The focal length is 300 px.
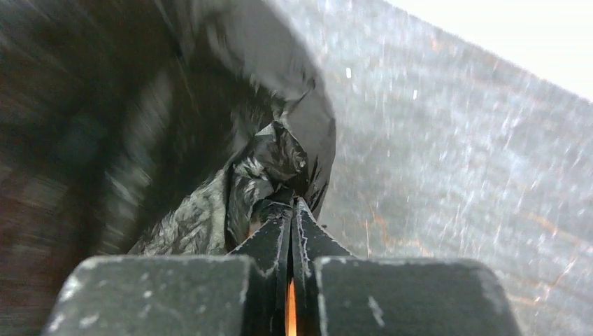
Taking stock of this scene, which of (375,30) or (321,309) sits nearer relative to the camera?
(321,309)

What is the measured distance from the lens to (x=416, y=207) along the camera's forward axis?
364mm

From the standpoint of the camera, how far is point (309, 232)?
0.096 meters

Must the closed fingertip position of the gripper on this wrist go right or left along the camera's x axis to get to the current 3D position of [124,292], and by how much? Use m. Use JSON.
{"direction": "left", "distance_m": 0.016}

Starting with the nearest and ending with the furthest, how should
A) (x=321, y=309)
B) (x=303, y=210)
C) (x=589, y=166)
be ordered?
(x=321, y=309), (x=303, y=210), (x=589, y=166)

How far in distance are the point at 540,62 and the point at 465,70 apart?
0.098 metres

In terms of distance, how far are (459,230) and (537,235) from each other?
83 mm

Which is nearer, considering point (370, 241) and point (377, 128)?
point (370, 241)

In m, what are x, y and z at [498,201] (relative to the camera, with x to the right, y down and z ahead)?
(0.241, 0.039, 0.354)

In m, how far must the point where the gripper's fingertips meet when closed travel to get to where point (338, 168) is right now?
0.251

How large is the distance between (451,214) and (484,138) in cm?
11.2

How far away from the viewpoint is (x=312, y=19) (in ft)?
1.592

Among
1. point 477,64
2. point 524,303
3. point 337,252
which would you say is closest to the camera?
point 337,252

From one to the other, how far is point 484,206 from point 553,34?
9.58 inches

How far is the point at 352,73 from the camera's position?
440mm

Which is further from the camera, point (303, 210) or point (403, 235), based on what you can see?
point (403, 235)

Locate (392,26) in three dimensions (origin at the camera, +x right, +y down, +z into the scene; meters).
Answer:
(0.149, -0.217, 0.460)

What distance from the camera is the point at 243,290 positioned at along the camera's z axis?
0.108 feet

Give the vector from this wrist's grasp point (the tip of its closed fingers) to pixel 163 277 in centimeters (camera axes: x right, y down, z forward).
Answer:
(-1.3, -0.5, -11.7)

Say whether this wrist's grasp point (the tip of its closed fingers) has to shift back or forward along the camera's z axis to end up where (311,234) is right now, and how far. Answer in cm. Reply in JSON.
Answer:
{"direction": "back", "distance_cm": 5.4}

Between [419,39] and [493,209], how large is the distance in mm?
262

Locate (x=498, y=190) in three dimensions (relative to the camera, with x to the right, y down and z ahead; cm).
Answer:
(24.3, 2.6, 35.8)

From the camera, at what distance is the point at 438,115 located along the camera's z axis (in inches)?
15.79

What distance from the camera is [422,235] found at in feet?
1.155

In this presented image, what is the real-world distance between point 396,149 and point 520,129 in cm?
15.6

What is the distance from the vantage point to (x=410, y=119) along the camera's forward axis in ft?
1.326

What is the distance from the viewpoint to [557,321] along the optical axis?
1.008 feet
